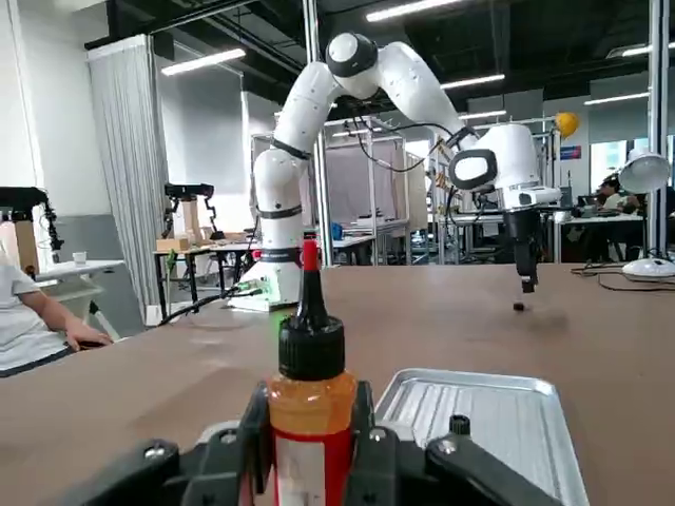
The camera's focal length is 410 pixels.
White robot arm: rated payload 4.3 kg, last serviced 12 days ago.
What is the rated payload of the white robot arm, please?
The white robot arm's rated payload is 4.3 kg.
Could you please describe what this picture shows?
A gripper holds an orange bottle with a black cap and red tip above a brown table, with a metal tray beside it, a white robot arm across the table, and a workshop or office space with people behind.
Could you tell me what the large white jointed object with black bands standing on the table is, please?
It is a robot arm.
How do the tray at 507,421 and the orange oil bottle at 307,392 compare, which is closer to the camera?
The orange oil bottle
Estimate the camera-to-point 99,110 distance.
3.713 metres
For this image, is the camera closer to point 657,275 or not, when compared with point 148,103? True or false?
True
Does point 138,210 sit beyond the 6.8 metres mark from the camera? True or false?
False
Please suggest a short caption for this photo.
Gripper holding a bottle near a robot arm
